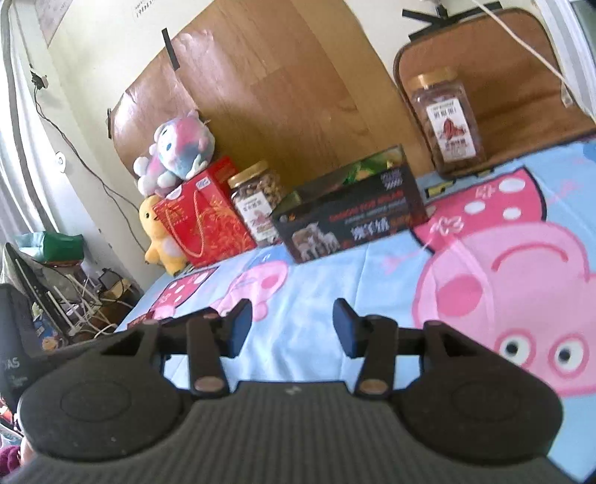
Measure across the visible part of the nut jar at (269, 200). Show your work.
Actual span ≈ 9.6 cm
Opposite edges: (241, 216), (285, 192)
Span in pixels = √((285 − 241)² + (216 − 192)²) = 50 px
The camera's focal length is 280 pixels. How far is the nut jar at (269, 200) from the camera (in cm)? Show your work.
Depth = focal length × actual span ÷ span in pixels = 280 × 9.6 ÷ 50 = 53.8 cm
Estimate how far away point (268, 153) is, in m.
0.592
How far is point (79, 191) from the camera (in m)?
0.702
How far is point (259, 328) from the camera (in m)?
0.311
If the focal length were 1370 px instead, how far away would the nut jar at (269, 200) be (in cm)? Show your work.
Depth = focal length × actual span ÷ span in pixels = 1370 × 9.6 ÷ 50 = 263.0 cm
